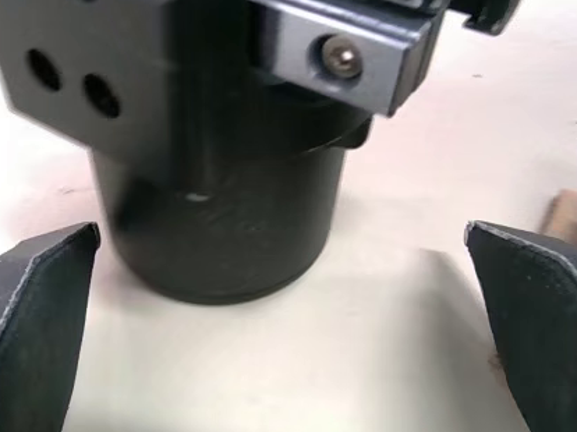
[request] Measured from the camera, is pixel x=286, y=261 farther than pixel x=85, y=11? (yes/no)
[reply] yes
[request] What's the range from the camera to pixel x=307, y=71, in inches? Number only.
[reply] 2.5
[request] What's the distance between pixel x=169, y=109 and pixel x=163, y=50, in inches? Number only.
[reply] 0.3
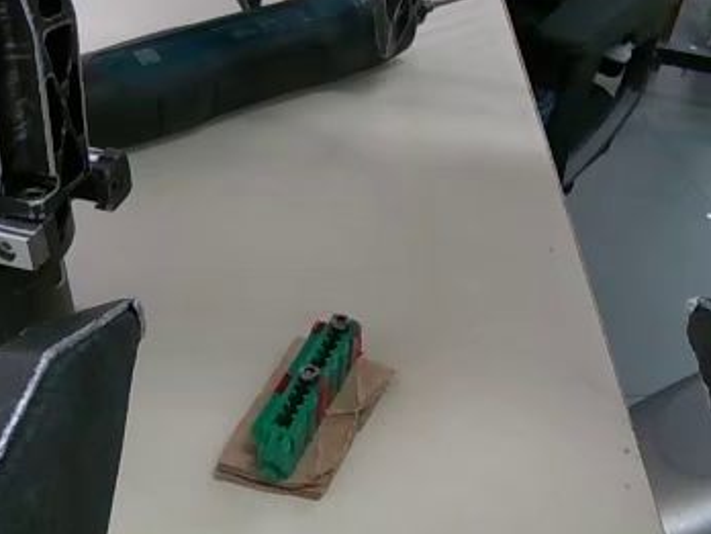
[request] Measured from the camera, is pixel x=29, y=404 farther than pixel x=152, y=125? (yes/no)
[reply] no
[request] What's the range from the camera to pixel x=444, y=442, in inches? Number only.
[reply] 7.8
[request] What's the distance between pixel x=293, y=52 and pixel x=29, y=404, in inches? Number only.
[reply] 11.3
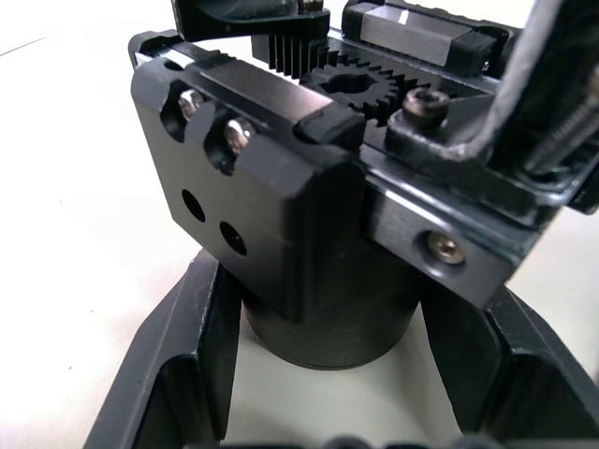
[request] Measured from the camera, is pixel x=114, y=316 farther than pixel x=463, y=396? (yes/no)
[reply] yes
[request] What's the range from the camera to pixel x=372, y=319, in inches? Number only.
[reply] 3.0
[request] What's the distance between pixel x=52, y=310 and pixel x=481, y=93, in inches? Number only.
[reply] 4.4
